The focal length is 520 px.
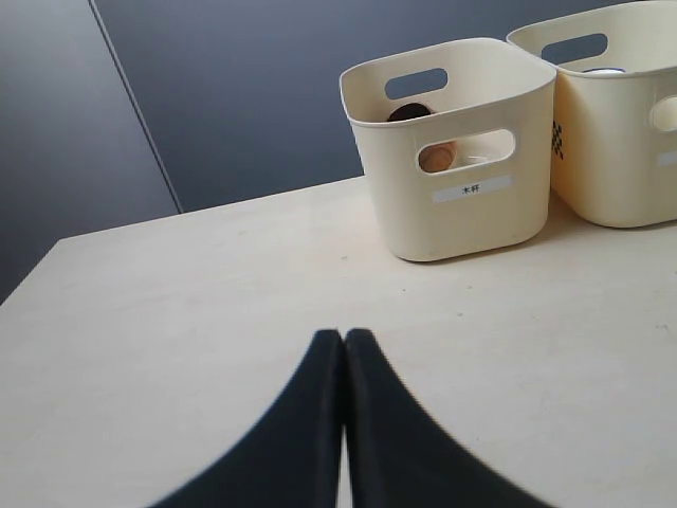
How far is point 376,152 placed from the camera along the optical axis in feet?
1.51

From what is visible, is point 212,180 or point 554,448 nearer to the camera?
point 554,448

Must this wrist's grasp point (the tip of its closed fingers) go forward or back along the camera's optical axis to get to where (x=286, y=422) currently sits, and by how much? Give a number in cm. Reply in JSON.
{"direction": "back", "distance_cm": 4.1}

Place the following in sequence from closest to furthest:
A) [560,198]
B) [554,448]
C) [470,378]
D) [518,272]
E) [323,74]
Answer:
1. [554,448]
2. [470,378]
3. [518,272]
4. [560,198]
5. [323,74]

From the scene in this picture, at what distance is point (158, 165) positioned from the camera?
3.530 ft

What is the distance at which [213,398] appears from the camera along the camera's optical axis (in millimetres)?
413

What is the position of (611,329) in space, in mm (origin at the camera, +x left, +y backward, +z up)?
(-203, -387, -73)

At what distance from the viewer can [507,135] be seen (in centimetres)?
52.2

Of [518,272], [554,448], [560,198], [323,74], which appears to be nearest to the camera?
[554,448]

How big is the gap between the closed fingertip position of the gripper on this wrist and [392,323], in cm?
33.2

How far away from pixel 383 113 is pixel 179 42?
52.9cm

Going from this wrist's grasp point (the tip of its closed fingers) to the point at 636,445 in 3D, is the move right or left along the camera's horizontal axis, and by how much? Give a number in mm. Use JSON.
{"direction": "right", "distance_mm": 171}

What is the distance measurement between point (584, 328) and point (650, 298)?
2.41 inches

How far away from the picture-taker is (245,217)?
690mm

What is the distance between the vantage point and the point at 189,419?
0.40 metres

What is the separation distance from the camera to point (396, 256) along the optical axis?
0.53 m

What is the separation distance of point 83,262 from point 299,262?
0.31 m

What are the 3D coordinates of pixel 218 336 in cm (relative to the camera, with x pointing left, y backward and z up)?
(10.9, -48.3, -9.8)

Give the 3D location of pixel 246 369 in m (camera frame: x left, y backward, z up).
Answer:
(0.075, -0.434, -0.116)

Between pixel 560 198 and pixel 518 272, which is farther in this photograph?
pixel 560 198

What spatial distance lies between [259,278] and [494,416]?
28.9cm

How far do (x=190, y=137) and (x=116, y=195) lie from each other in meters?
0.20

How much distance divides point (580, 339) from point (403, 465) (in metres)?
0.36

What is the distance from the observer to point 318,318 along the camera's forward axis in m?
0.47

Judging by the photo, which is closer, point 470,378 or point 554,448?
point 554,448

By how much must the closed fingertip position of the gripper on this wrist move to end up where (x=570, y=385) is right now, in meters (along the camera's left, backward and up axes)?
(-0.155, -0.232, -0.072)

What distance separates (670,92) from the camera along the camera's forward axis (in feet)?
1.37
